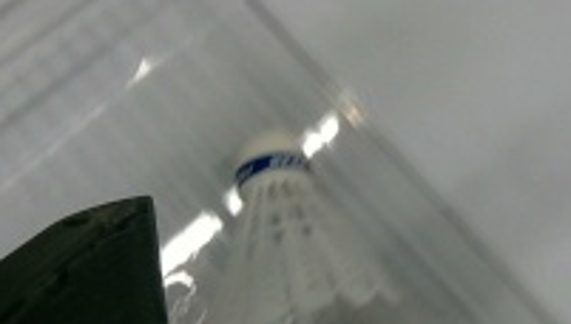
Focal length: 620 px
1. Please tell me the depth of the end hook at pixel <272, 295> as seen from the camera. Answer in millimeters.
No end hook in view
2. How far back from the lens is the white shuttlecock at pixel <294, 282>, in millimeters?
Roughly 214 mm
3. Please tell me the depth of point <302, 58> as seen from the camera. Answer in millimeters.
Roughly 237 mm
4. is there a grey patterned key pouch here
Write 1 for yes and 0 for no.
0
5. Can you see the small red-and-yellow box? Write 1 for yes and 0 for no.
0
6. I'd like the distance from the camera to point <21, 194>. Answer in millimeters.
Roughly 242 mm
